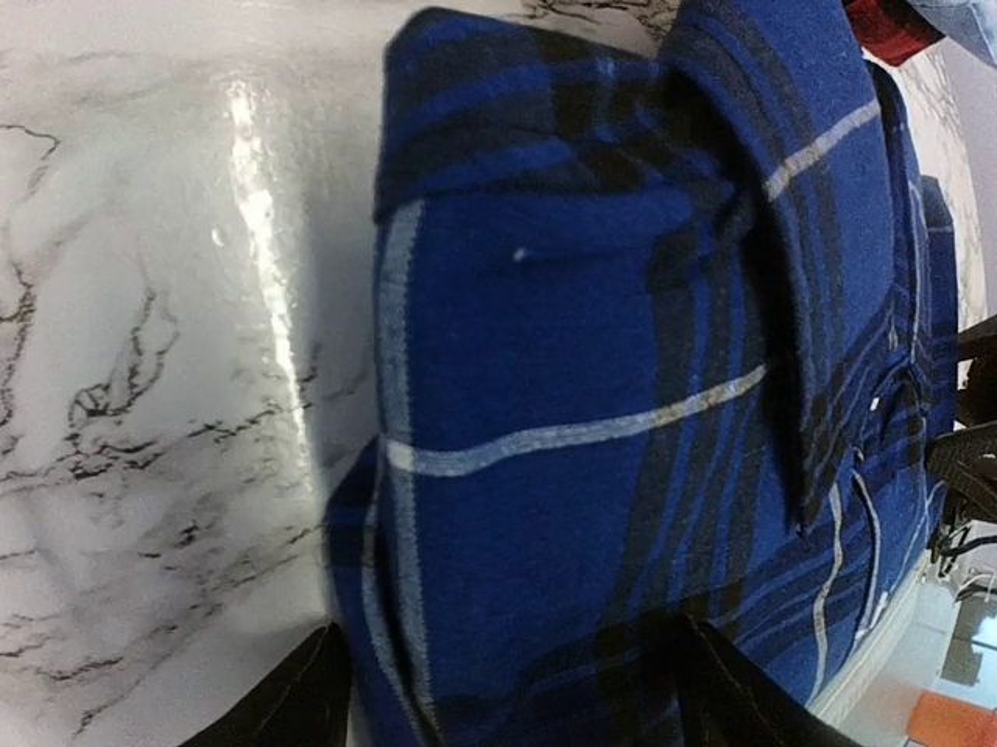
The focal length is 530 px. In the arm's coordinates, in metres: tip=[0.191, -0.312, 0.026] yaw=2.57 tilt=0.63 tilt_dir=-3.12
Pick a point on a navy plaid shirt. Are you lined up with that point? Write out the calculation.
Navy plaid shirt: at (665, 280)
Where the gripper would land if lowered vertically: (513, 656)
Error right in the picture: about 0.006 m
Error up in the picture: about 0.068 m
Picture right, in the arm's axes = (cos(yaw), sin(yaw)) = (cos(2.57), sin(2.57)) = (-0.841, 0.541)
Picture up, in the arm's axes = (-sin(yaw), cos(yaw)) = (-0.541, -0.841)
Move = error right * picture right + error up * picture up = 0.006 * (-0.841, 0.541) + 0.068 * (-0.541, -0.841) = (-0.042, -0.054) m
Goal = tip + move = (0.191, -0.312) + (-0.042, -0.054) = (0.149, -0.366) m
Length of the move = sqrt((-0.042)^2 + (-0.054)^2) = 0.068 m
Lined up (within 0.02 m)? 0.068 >= 0.02, so no
